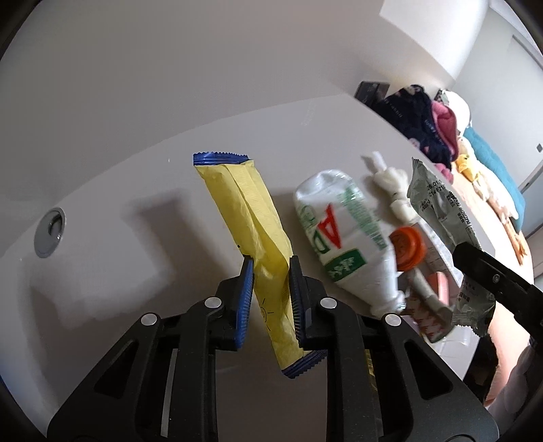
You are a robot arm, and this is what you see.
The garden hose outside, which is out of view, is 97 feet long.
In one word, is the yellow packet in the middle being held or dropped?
Held

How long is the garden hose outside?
The garden hose is 97 feet long.

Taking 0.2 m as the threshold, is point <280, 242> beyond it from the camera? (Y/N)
N

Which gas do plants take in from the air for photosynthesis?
Plants take in carbon dioxide for photosynthesis.

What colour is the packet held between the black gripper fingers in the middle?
It is mostly yellow with dark blue ends.

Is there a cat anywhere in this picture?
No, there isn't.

